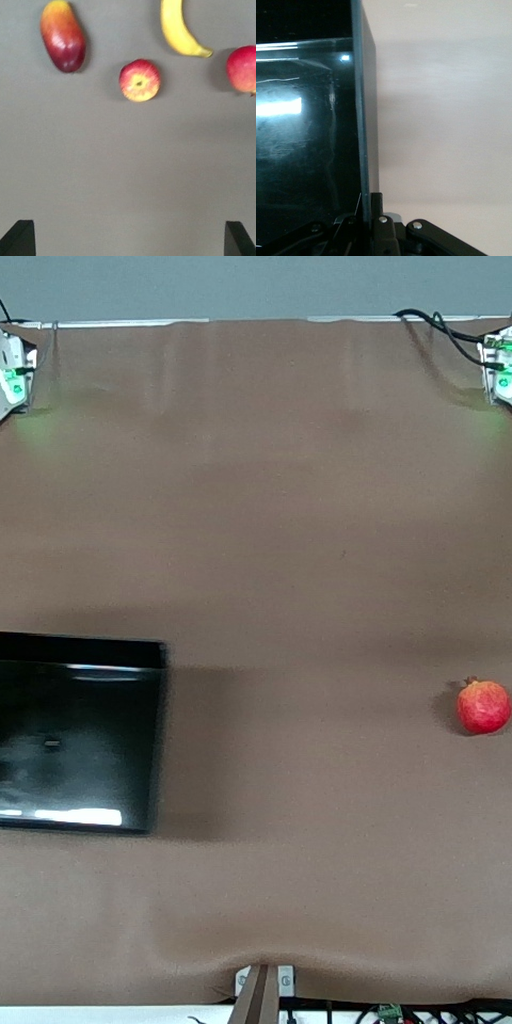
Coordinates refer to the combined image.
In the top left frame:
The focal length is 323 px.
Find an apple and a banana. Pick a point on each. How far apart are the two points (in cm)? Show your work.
Apple: at (139, 80), depth: about 53.0 cm
Banana: at (174, 1), depth: about 52.6 cm
Offset across the image: about 14.1 cm
Depth offset = 53.0 - 52.6 = 0.4 cm
Distance = sqrt(offset across the image^2 + depth offset^2) = sqrt(14.1^2 + 0.4^2) = 14.1 cm
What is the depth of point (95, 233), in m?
0.663
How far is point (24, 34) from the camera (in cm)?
57.7
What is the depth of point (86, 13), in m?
0.568
